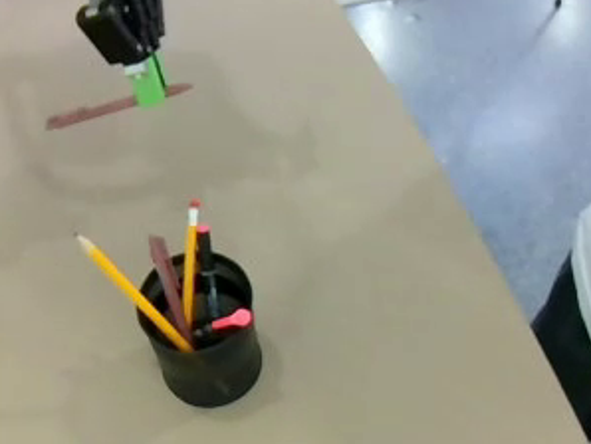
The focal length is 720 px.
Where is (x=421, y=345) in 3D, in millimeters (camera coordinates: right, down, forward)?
(103, 99, 576)

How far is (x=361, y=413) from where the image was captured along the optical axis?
0.541 meters

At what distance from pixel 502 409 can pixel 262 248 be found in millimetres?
249

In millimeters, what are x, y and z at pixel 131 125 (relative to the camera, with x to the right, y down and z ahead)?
(-169, -103, 739)

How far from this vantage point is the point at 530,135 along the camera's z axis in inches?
79.20

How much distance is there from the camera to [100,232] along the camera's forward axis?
65.6 cm

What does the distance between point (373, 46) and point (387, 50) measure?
4.7 cm

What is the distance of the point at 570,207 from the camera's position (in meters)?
1.854

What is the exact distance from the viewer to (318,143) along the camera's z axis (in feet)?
2.334

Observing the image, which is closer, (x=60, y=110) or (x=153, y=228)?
(x=153, y=228)

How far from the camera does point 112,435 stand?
53.6 cm

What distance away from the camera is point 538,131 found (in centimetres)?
202.3

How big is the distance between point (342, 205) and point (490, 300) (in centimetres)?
16.1

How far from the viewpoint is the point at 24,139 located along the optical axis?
736mm

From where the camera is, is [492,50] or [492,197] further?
[492,50]

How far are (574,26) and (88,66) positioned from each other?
2010 millimetres

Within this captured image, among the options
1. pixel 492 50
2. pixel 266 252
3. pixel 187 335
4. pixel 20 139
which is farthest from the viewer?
pixel 492 50

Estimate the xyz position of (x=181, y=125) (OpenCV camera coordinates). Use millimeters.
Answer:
(-116, -100, 734)

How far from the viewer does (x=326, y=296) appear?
607 millimetres

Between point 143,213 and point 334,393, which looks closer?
point 334,393

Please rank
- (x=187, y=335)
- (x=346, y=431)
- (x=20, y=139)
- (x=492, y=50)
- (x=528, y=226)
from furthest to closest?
(x=492, y=50), (x=528, y=226), (x=20, y=139), (x=346, y=431), (x=187, y=335)

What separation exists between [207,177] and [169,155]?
51 mm

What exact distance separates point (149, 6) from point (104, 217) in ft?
0.704
